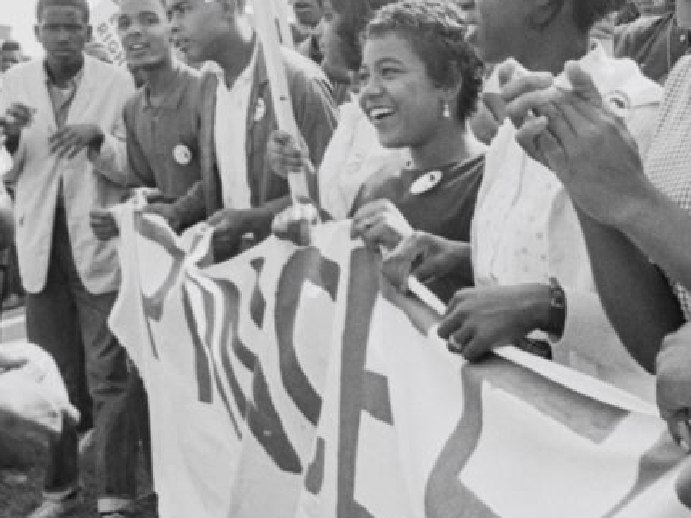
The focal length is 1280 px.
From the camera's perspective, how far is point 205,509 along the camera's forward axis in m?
3.96

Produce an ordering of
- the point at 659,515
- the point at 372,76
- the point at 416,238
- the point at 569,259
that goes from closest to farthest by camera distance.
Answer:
the point at 659,515 → the point at 569,259 → the point at 416,238 → the point at 372,76

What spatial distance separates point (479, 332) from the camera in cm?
209

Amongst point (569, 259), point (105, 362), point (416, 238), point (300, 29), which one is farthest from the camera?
point (300, 29)

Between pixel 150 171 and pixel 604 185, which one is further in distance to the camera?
pixel 150 171

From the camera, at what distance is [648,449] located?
1536mm

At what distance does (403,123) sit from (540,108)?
5.13ft

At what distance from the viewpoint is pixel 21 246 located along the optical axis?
236 inches

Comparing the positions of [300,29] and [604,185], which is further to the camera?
[300,29]

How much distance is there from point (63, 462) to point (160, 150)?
1432 mm

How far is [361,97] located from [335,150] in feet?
2.77

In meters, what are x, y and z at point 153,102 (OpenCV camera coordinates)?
(-0.85, -0.70, 5.67)

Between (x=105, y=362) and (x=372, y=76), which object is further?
(x=105, y=362)

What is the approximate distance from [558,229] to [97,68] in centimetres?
442

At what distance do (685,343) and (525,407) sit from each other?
40cm

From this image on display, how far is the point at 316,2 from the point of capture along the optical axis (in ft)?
22.9

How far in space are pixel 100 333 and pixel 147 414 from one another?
409 mm

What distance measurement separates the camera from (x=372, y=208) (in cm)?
274

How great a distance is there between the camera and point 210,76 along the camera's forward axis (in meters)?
5.44

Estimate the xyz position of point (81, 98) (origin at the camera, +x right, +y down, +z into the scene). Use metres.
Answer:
(-1.28, -0.78, 6.18)

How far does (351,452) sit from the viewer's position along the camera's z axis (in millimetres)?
2571

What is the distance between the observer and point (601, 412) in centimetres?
170

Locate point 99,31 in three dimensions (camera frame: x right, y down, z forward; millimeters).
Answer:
(-2190, -2032, 11296)
